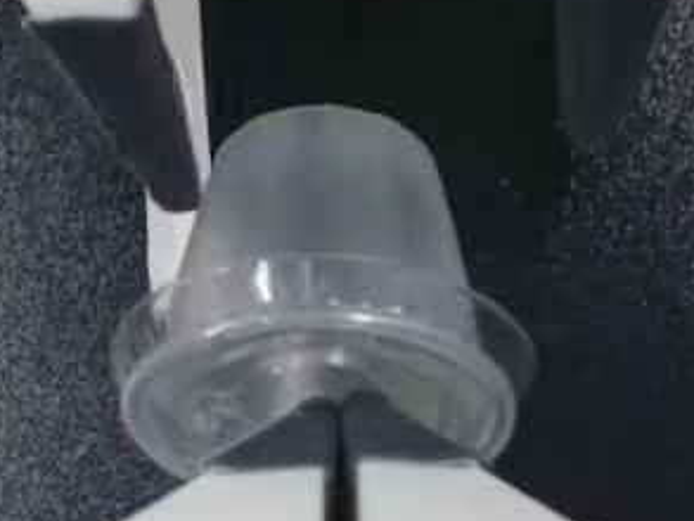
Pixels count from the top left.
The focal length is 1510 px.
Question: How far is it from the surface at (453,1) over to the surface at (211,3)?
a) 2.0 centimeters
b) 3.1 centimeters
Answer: b) 3.1 centimeters

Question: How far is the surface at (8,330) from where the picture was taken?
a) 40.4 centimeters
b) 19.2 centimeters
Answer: b) 19.2 centimeters

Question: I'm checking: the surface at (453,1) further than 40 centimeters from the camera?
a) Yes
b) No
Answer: b) No

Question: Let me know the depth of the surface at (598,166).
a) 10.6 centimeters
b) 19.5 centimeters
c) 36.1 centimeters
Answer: b) 19.5 centimeters

